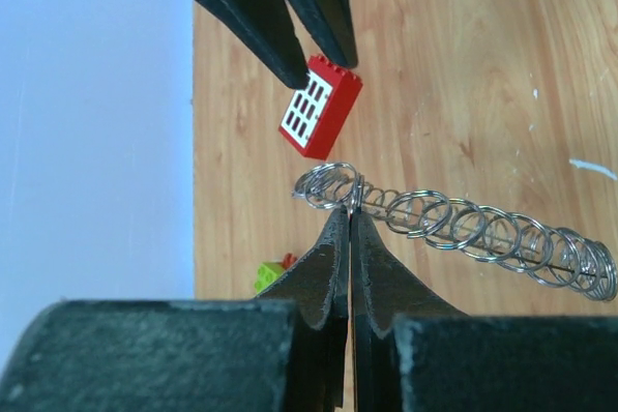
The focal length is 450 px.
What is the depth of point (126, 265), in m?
0.65
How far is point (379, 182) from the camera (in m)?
0.44
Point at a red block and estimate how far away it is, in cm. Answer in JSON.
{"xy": [321, 104], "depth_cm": 46.9}
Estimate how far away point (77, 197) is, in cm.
62.8
